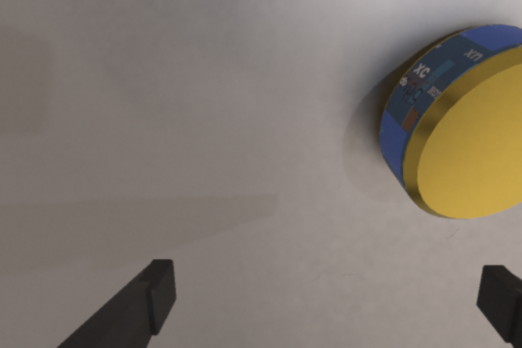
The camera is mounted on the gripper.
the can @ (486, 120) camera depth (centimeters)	14
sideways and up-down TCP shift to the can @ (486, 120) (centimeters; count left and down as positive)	(-6, -4)
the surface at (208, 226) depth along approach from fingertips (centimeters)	8
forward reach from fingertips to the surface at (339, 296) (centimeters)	13
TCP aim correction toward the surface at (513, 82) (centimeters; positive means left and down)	(-7, -5)
